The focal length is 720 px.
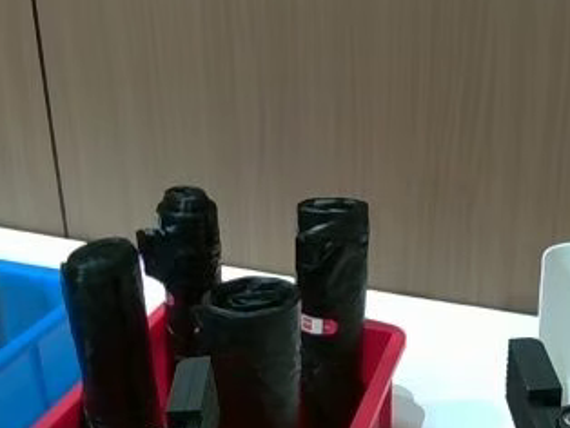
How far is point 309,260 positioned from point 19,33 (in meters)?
0.432

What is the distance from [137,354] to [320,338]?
0.111 metres

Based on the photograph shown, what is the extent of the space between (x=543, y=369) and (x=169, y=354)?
38.4 cm

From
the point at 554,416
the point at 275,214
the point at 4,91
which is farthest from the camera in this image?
the point at 4,91

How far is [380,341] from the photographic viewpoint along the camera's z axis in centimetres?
48.5

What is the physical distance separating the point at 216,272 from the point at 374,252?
0.213 meters

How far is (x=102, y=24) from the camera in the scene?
0.664 m

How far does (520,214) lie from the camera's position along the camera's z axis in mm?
589

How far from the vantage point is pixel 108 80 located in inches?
26.99

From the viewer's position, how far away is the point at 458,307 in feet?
2.096

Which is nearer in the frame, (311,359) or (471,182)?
(311,359)

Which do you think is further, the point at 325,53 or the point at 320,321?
the point at 325,53

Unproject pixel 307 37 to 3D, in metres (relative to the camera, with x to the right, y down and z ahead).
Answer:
(0.020, -0.150, 0.596)

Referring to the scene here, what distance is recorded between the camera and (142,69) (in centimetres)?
66.7

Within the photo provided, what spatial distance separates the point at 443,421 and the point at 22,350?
285mm

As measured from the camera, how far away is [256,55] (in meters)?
0.620

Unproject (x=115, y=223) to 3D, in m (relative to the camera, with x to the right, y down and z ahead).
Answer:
(-0.171, 0.009, 0.750)

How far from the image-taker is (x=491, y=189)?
0.589 metres

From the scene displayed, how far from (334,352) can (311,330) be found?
2.0 centimetres

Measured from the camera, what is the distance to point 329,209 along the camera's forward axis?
17.74 inches

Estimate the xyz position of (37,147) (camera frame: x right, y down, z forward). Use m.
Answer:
(-0.251, -0.069, 0.747)

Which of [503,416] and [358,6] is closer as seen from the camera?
[503,416]

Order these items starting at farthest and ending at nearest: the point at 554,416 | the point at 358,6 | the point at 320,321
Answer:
the point at 358,6
the point at 320,321
the point at 554,416
